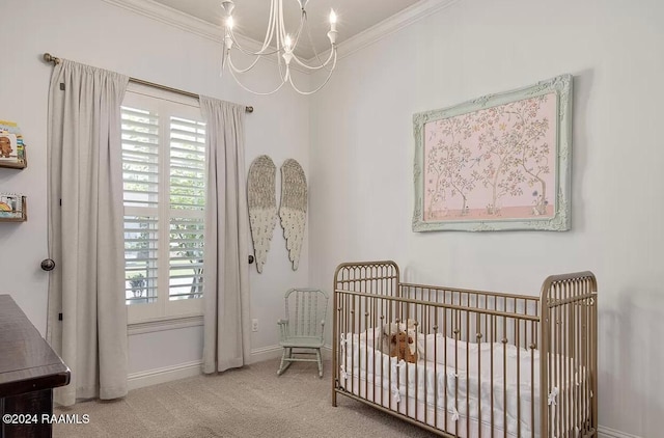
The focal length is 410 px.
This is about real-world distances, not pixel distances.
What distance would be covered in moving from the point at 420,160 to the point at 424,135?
0.59ft

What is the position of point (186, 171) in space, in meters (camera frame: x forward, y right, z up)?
(3.20, -1.13, 0.36)

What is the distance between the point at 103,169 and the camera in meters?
2.74

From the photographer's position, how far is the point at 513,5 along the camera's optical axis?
2568mm

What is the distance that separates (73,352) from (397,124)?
2.71 m

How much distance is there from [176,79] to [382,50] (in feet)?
5.39

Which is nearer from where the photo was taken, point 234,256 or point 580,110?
point 580,110

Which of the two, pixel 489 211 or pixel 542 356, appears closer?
pixel 542 356

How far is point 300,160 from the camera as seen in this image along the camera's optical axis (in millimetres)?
3986

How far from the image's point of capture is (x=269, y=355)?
3697mm

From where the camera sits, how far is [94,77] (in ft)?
9.04

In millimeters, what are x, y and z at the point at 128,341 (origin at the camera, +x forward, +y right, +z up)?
(2883, -1419, -856)

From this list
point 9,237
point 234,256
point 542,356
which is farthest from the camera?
point 234,256

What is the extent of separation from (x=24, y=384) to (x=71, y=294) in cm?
212

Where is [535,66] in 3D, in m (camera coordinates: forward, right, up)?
(2.45, 1.21, 0.90)

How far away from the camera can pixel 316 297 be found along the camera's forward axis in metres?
3.86

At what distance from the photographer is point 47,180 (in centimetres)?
259

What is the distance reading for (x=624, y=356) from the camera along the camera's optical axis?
2.09 metres

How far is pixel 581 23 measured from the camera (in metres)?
2.28

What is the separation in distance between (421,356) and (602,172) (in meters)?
1.45

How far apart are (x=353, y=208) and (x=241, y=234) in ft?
3.20

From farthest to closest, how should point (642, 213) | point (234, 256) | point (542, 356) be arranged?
point (234, 256) > point (642, 213) > point (542, 356)

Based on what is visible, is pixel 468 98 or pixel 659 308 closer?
pixel 659 308
